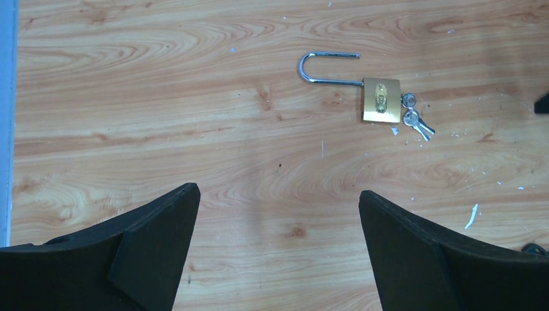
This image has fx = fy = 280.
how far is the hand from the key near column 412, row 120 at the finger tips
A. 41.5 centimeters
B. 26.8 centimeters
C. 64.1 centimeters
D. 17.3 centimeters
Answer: B
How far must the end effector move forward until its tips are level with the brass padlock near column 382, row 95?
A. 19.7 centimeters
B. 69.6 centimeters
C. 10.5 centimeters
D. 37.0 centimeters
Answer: A
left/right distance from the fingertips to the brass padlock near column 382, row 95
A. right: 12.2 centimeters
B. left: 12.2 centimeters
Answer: A
